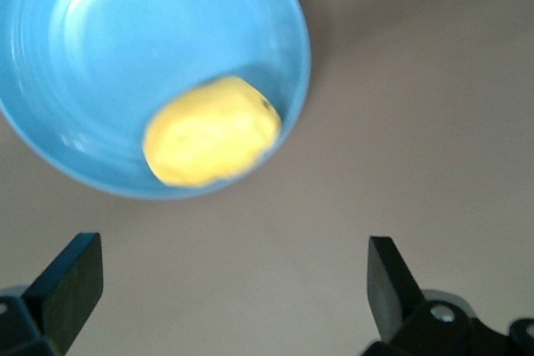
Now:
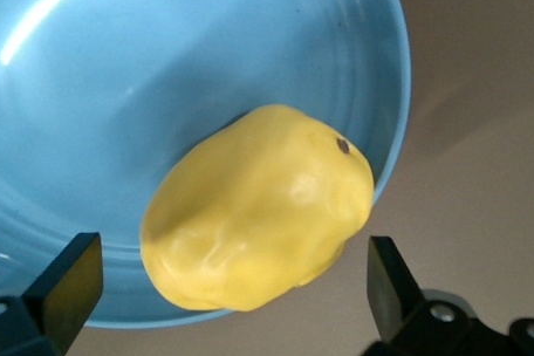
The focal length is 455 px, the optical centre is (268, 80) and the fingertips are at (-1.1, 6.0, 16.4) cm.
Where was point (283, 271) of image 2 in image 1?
[221, 162]
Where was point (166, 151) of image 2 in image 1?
[170, 90]
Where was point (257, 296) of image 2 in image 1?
[204, 175]
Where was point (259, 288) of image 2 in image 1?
[206, 171]
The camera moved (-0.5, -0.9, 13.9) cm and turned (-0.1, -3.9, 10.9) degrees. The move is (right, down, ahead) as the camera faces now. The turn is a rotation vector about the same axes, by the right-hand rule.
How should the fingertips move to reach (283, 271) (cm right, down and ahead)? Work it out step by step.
Match in image 1: (221, 162)
Lens distortion: small
Without the rotation = (221, 162) rotated by (0.1, 3.9, -10.9) degrees = (268, 165)
Parallax in y = 165 − 271 = -106 px
Pixels from centre = 165 − 80 = 85 px
Depth = (focal length × move down − pixels from centre × move ahead) / parallax = (455 × (-0.9) − 85 × 13.9) / (-106) = (-409.5 − 1181.5) / (-106) = -1591 / (-106) = 15.0 cm
Right of the camera = (x − centre x) × depth / focal length = (283 − 268) × 15.0 / 455 = 0.5 cm
Down from the camera = (y − centre y) × depth / focal length = (271 − 80) × 15.0 / 455 = 6.3 cm
From the fingertips = (right, down, depth) − fingertips = (0.5, 6.3, 15.0) − (-1.1, 6.0, 16.4) = (1.6, 0.3, -1.4) cm
Between the fingers? yes
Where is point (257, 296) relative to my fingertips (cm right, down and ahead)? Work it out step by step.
Match in image 1: (204, 175)
Lens distortion: small
Without the rotation = (204, 175) rotated by (0.1, 3.9, -10.9) degrees = (254, 181)
Parallax in y = 181 − 296 = -115 px
Pixels from centre = 181 − 80 = 101 px
Depth = (focal length × move down − pixels from centre × move ahead) / parallax = (455 × (-0.9) − 101 × 13.9) / (-115) = (-409.5 − 1403.9) / (-115) = -1813.4 / (-115) = 15.8 cm
Right of the camera = (x − centre x) × depth / focal length = (257 − 268) × 15.8 / 455 = -0.4 cm
Down from the camera = (y − centre y) × depth / focal length = (296 − 80) × 15.8 / 455 = 7.5 cm
From the fingertips = (right, down, depth) − fingertips = (-0.4, 7.5, 15.8) − (-1.1, 6.0, 16.4) = (0.7, 1.5, -0.6) cm
Between the fingers? maybe
